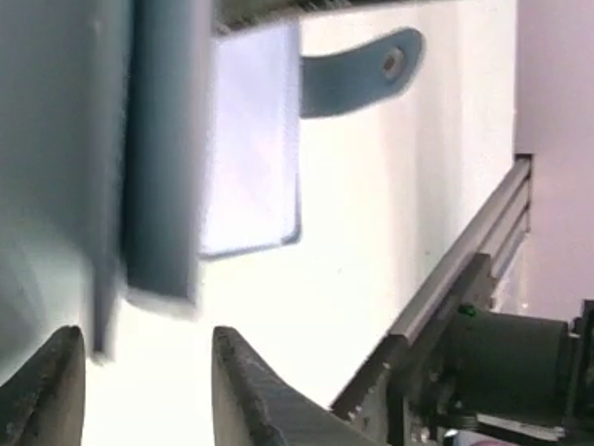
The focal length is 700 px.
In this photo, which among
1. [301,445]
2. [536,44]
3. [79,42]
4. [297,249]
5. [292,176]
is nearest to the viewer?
[301,445]

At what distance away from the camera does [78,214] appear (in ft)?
0.502

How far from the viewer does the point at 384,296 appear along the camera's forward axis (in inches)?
14.09

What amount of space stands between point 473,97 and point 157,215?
0.402m

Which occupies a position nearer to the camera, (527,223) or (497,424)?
(497,424)

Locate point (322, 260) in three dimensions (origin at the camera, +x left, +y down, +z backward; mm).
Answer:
(-9, 15, -285)

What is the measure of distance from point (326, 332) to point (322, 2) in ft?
0.582

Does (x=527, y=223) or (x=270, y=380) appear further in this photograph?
(x=527, y=223)

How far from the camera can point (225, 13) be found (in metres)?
0.135

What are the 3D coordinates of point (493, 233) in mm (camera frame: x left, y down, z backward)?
(-146, 9, -575)

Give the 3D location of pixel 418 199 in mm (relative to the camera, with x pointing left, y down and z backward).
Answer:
(-63, -12, -398)

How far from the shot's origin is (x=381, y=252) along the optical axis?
35.0 centimetres

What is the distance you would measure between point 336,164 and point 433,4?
0.151 meters

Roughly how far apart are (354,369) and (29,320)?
0.208 meters

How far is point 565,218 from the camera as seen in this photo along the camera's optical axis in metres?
0.725

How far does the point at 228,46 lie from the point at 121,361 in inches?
3.54

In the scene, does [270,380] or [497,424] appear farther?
[497,424]

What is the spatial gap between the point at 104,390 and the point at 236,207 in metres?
0.068

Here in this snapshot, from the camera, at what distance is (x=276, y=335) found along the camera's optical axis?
0.824ft

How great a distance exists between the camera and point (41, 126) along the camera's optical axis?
141mm

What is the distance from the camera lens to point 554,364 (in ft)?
1.352

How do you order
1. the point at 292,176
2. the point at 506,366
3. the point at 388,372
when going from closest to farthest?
the point at 292,176 → the point at 388,372 → the point at 506,366

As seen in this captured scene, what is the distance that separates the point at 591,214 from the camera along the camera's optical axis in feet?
2.342
